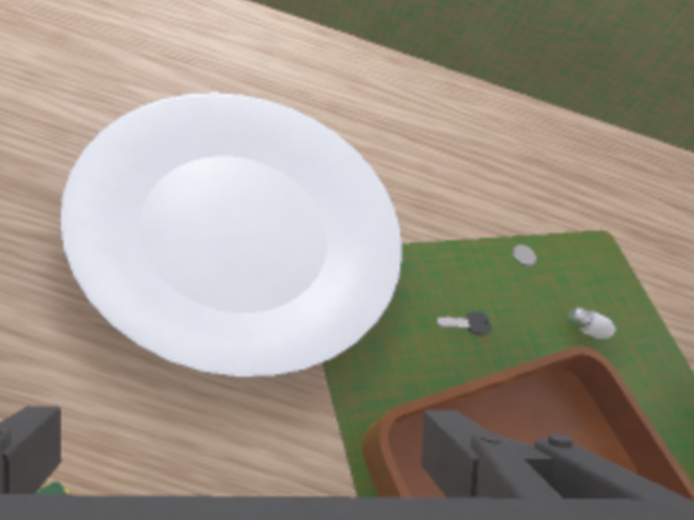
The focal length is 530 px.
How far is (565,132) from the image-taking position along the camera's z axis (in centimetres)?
64.2

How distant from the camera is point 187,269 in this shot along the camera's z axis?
389 millimetres

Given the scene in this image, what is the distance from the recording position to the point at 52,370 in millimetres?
320

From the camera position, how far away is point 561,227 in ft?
1.82

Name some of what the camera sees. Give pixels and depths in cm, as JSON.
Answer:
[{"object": "plug", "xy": [591, 323], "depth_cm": 47.9}, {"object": "coin", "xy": [523, 255], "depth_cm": 51.6}, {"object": "key", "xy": [471, 321], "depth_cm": 45.4}, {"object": "plate", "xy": [231, 234], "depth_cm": 42.0}]

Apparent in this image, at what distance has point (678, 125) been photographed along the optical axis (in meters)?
0.89

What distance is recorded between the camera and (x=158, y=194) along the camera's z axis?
417 mm

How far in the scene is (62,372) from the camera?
1.055 ft

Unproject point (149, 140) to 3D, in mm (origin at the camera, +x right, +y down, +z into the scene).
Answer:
(-171, -102, 430)

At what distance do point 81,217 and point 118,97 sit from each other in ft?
0.51

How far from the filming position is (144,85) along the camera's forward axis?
0.48 m

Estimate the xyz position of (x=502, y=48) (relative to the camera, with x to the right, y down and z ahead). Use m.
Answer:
(0.208, -0.298, 0.815)
